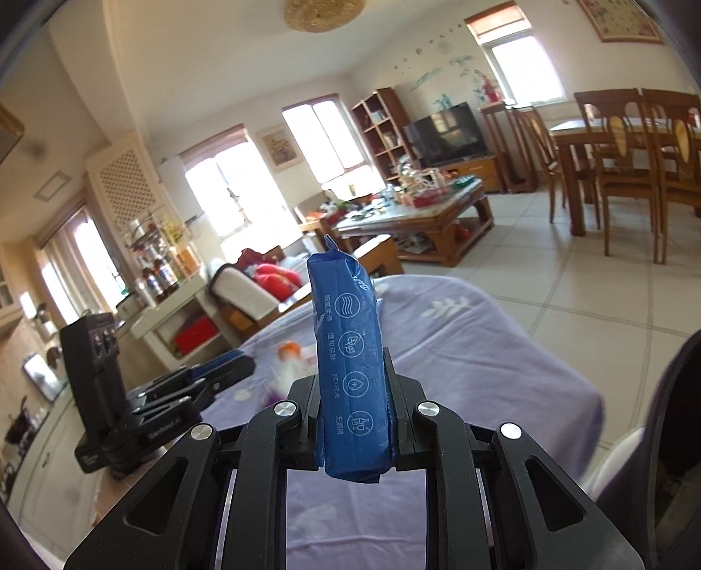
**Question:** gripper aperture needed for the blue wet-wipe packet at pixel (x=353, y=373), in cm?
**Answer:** About 2.2 centimetres.

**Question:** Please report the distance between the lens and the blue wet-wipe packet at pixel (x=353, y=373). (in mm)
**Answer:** I'd say 85 millimetres.

